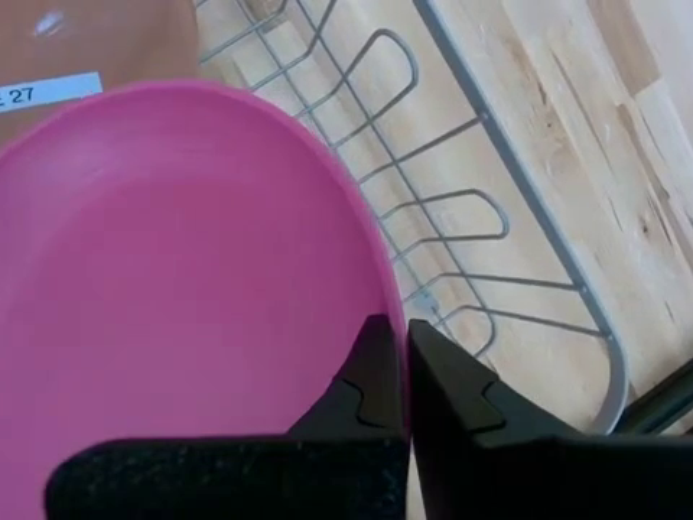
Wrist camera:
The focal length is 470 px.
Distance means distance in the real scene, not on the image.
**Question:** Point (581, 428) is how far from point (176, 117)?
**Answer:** About 0.365 meters.

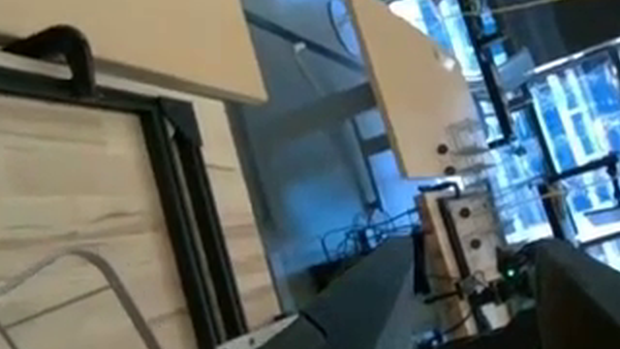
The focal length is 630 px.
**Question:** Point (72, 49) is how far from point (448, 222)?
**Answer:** About 1.755 meters.

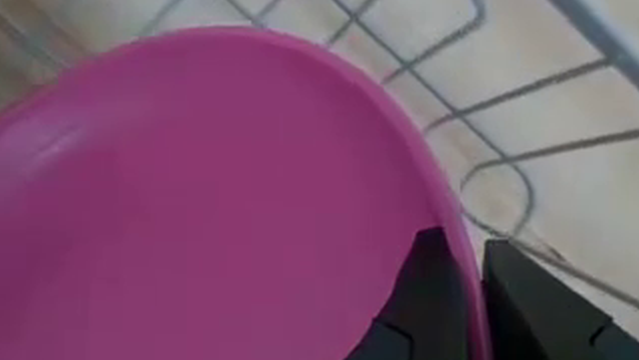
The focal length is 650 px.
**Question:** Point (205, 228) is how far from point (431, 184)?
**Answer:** About 0.068 meters.

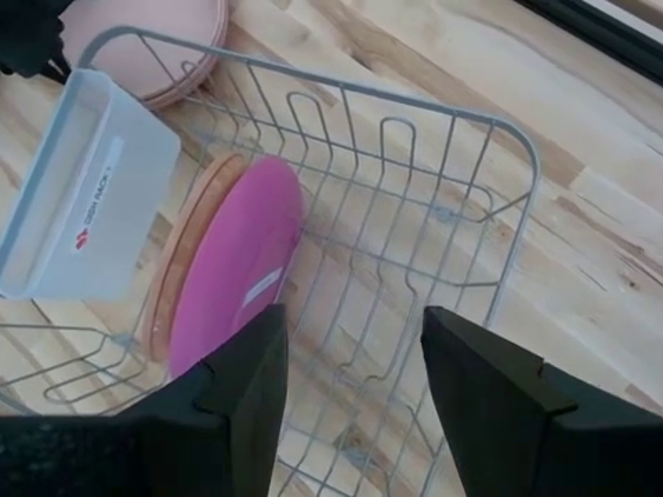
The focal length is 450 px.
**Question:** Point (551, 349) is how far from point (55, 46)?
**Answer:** About 0.511 meters.

